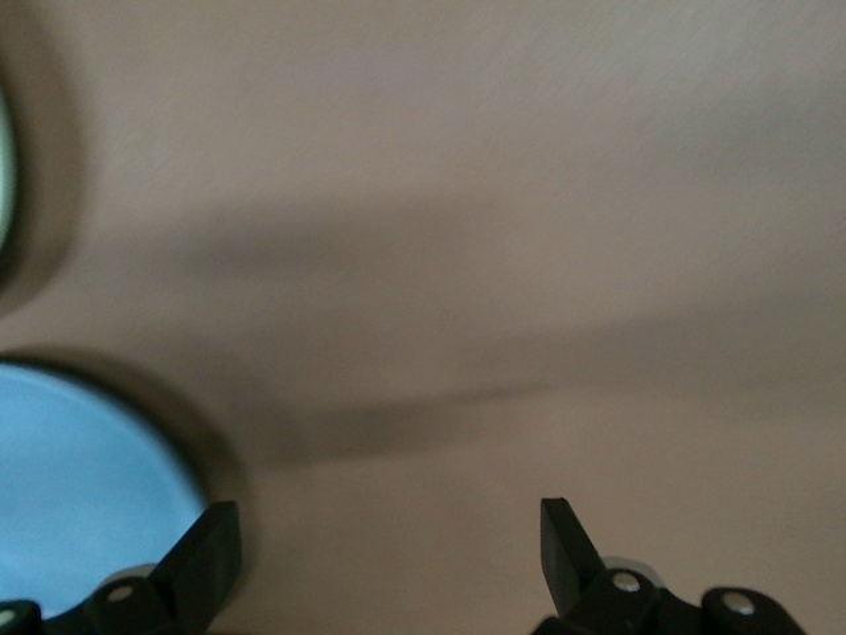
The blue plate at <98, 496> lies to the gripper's left.
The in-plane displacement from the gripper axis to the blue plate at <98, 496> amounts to 16.7 cm left and 4.9 cm down.
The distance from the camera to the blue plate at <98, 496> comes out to 27.6 cm.
